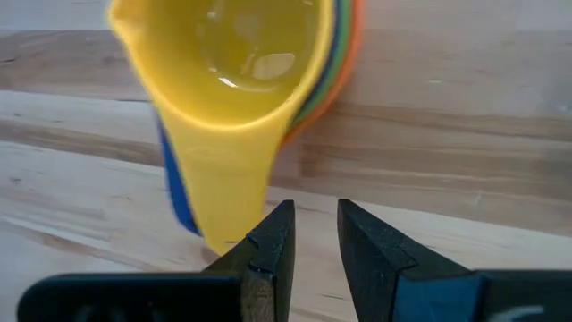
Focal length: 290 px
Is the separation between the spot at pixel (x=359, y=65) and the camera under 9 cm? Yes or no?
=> No
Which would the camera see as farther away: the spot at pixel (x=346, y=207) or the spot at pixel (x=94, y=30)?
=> spot at pixel (x=94, y=30)
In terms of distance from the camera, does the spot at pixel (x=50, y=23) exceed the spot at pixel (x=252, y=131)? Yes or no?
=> Yes
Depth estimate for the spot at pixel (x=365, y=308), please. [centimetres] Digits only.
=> 7.8
